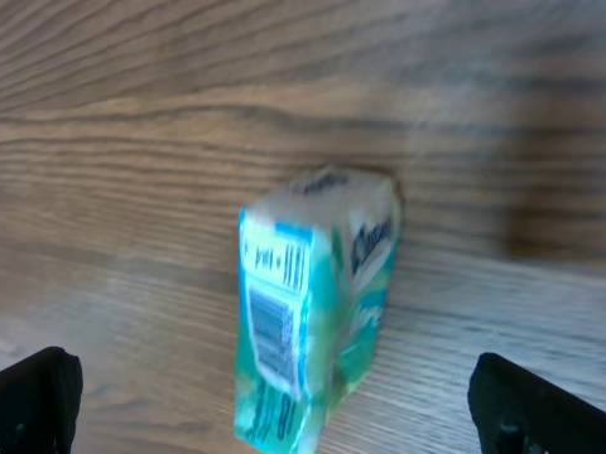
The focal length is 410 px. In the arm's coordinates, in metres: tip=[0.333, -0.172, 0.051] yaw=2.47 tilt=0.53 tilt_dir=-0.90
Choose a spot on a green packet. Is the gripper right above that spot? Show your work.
Green packet: at (321, 228)
Going straight down, the gripper lands at: (284, 351)
Offset right in the picture ≈ 0.008 m
Offset up in the picture ≈ 0.033 m
Picture right, in the arm's axes = (cos(yaw), sin(yaw)) = (cos(2.47), sin(2.47)) = (-0.783, 0.622)
Picture up, in the arm's axes = (-sin(yaw), cos(yaw)) = (-0.622, -0.783)
Move = offset right × picture right + offset up × picture up = 0.008 × (-0.783, 0.622) + 0.033 × (-0.622, -0.783) = (-0.027, -0.021) m
Target = tip + move = (0.333, -0.172) + (-0.027, -0.021) = (0.306, -0.193) m
Length of the move = √((-0.027)² + (-0.021)²) = 0.034 m
Lined up (within 0.02 m)? 0.034 ≥ 0.02, so no
